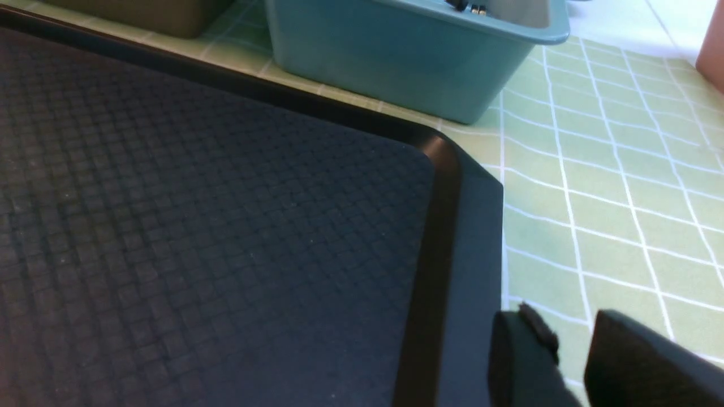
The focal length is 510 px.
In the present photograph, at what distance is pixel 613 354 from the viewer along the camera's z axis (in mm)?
96

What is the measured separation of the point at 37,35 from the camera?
380 millimetres

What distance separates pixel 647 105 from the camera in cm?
49.8

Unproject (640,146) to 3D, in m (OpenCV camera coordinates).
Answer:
(0.230, -0.057, 0.441)

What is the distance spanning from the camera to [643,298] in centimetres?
31.1

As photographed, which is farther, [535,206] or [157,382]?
[535,206]

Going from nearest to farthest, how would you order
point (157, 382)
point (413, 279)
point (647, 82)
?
point (157, 382), point (413, 279), point (647, 82)

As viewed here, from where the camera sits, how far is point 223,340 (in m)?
0.235

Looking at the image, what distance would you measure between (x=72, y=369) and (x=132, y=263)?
0.191ft

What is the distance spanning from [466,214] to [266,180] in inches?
4.86

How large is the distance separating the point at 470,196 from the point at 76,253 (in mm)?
217

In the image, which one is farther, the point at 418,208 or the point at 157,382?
the point at 418,208

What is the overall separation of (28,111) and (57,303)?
15.5 cm

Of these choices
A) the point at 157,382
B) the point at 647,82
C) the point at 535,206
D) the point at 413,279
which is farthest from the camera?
the point at 647,82

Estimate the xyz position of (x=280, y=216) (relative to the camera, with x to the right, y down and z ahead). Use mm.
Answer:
(-53, 2, 298)

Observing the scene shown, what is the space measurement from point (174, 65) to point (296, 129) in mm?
106

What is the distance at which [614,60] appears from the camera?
56.0 centimetres

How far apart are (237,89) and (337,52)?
78mm

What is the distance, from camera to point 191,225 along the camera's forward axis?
280 millimetres

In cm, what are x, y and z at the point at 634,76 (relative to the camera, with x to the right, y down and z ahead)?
(27.5, -14.4, 54.0)

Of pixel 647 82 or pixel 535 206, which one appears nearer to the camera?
pixel 535 206

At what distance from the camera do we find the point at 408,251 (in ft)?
0.979

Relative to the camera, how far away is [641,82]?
53.2 cm
